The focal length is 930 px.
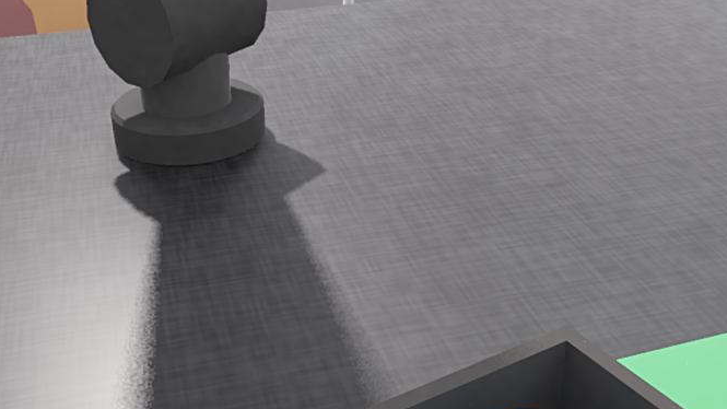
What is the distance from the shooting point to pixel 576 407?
0.44m

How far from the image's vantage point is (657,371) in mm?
535

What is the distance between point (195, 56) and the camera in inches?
29.25

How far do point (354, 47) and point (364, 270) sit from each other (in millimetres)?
467

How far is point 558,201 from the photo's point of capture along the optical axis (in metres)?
0.72

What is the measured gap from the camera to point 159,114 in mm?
783

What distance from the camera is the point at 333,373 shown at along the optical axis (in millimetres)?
535

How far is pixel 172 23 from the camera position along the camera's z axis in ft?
2.32

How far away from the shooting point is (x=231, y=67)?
38.98 inches

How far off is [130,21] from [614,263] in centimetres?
41.2

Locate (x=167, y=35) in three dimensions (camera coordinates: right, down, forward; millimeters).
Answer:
(-152, -131, 712)

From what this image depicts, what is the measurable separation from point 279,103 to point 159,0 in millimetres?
218

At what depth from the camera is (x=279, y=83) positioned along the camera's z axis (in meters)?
0.94

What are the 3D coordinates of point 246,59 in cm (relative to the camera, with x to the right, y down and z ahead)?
(-12.8, -15.9, 101.1)

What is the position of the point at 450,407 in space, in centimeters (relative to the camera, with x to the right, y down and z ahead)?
(3.8, 8.9, 41.1)
